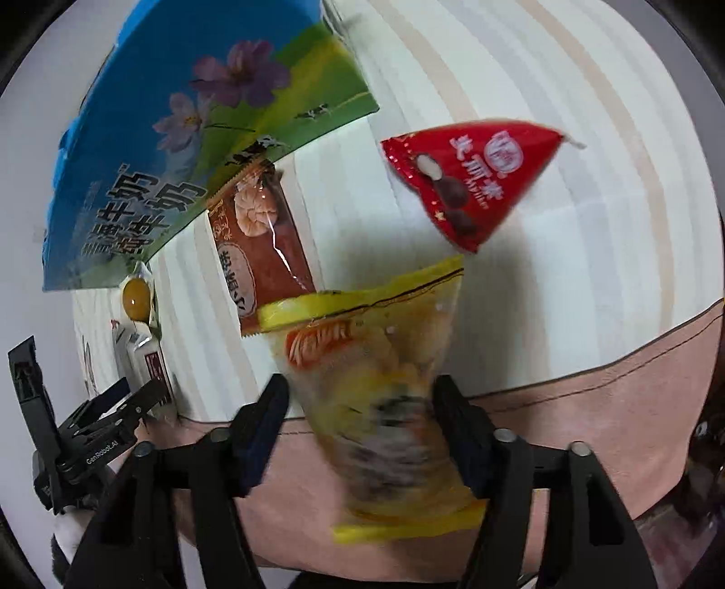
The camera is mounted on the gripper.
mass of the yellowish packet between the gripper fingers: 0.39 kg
Which would the camera see as farther away: the point at (202, 292) or the brown packet at pixel (263, 245)?
=> The point at (202, 292) is deeper.
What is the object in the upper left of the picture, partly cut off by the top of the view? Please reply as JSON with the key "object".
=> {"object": "blue and green milk carton with flowers printed on it"}
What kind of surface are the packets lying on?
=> A striped cloth with a plain pinkish-brown border
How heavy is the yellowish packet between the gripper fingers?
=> 0.39 kg
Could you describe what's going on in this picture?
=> A wide-angle view looks down on several packaged items lying on a striped cloth with a pinkish-brown border. Two black gripper fingers reach in from the bottom on either side of a yellowish packet, with a brown packet, a red packet and a blue and green carton with flowers on it farther away. Part of another black device is visible at the left edge.
